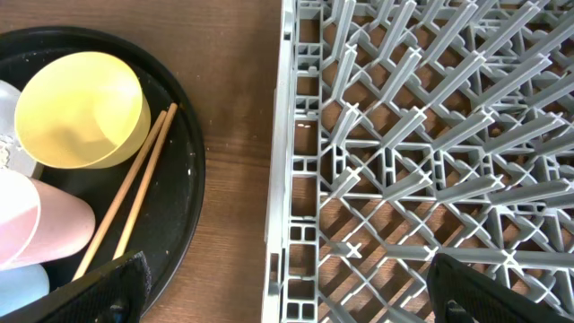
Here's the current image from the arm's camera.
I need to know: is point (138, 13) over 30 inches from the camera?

No.

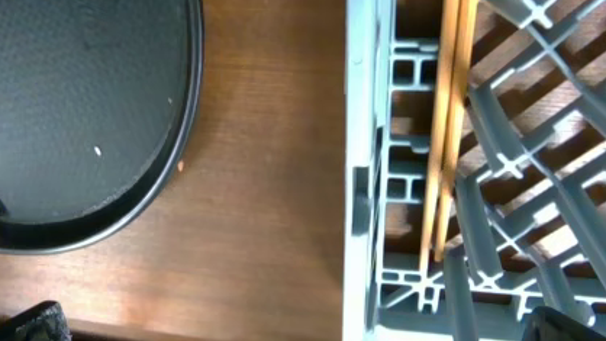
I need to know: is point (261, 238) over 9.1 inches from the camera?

Yes.

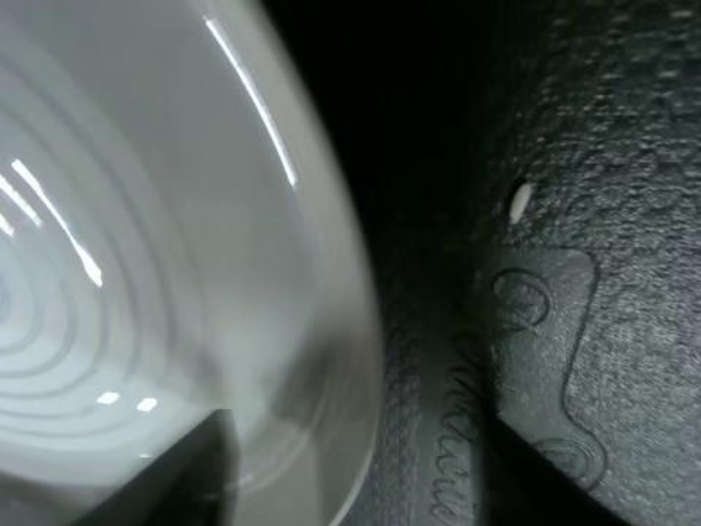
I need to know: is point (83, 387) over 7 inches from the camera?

No.

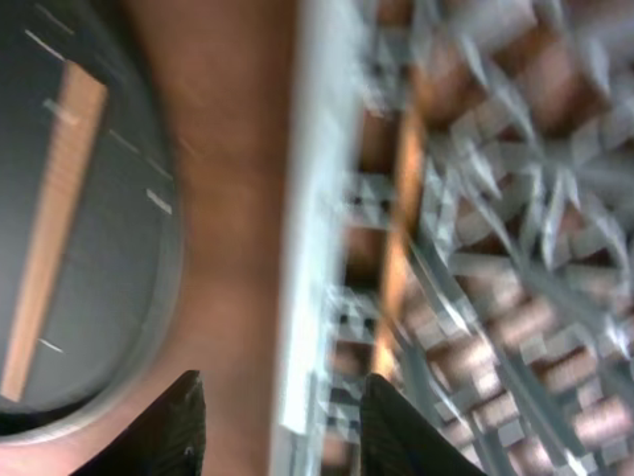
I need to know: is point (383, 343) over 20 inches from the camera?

No.

